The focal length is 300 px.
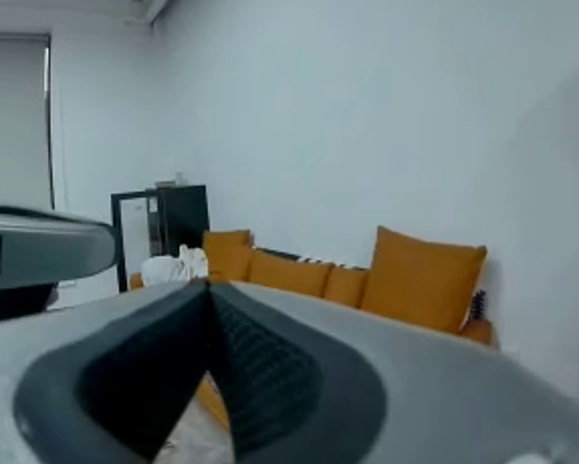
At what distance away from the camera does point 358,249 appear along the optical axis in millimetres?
1559

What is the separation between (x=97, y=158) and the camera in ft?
8.137

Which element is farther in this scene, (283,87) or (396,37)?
(283,87)

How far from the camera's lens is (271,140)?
179.5 cm

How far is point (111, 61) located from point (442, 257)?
3.168 meters

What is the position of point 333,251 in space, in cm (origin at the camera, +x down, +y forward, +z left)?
(10.1, 166.7, -22.9)

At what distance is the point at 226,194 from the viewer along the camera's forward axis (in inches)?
88.79

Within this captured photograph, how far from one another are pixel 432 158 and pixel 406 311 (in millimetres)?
581

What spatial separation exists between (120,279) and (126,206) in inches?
20.66

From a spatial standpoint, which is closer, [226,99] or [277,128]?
[277,128]

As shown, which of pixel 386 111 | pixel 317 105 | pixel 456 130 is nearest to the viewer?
pixel 456 130

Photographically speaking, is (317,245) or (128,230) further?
(128,230)

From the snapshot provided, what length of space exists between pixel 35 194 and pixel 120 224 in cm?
132.0

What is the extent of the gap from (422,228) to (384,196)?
0.701 feet

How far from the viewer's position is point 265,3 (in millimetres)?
1519

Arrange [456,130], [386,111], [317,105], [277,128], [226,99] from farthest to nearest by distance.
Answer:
1. [226,99]
2. [277,128]
3. [317,105]
4. [386,111]
5. [456,130]

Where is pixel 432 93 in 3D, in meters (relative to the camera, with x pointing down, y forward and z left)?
(-0.494, 1.108, -0.585)

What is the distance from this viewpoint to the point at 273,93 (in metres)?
1.684

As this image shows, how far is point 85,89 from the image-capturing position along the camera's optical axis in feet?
7.402

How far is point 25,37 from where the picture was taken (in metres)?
1.787

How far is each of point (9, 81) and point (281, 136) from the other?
2.709 meters

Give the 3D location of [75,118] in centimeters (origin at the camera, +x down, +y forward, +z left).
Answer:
(-99.9, 225.9, 201.6)

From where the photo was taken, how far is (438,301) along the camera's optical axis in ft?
3.684
